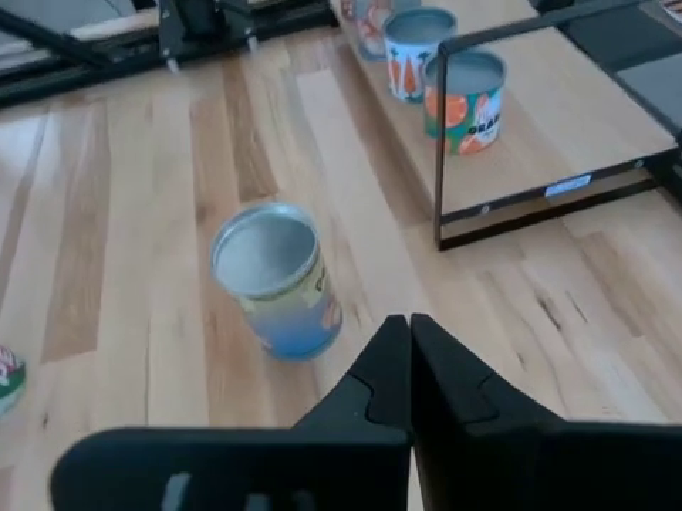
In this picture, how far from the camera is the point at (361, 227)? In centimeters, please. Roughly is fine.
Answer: 41 cm.
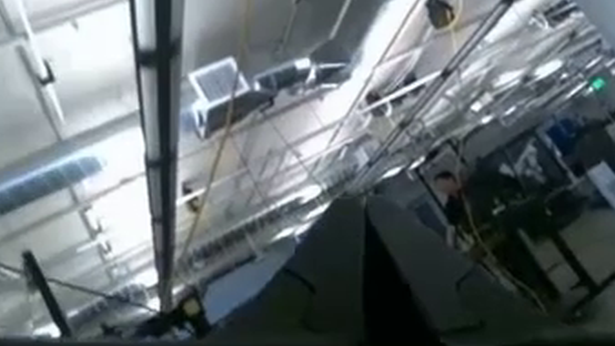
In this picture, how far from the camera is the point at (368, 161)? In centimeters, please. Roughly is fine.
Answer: 433 cm.
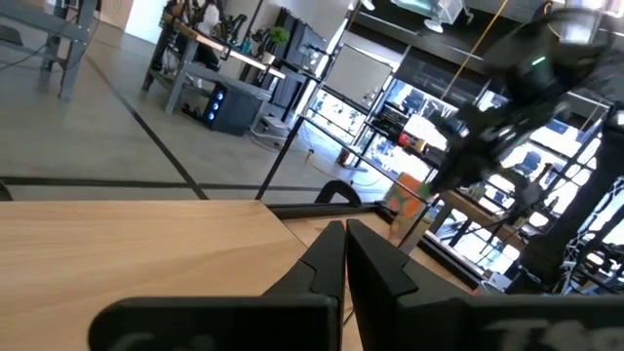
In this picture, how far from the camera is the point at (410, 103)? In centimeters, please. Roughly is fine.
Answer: 420 cm.
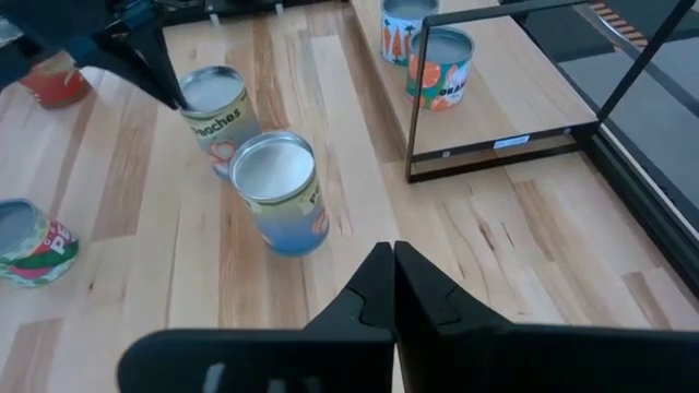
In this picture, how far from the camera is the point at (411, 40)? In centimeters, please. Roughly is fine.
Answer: 35 cm.
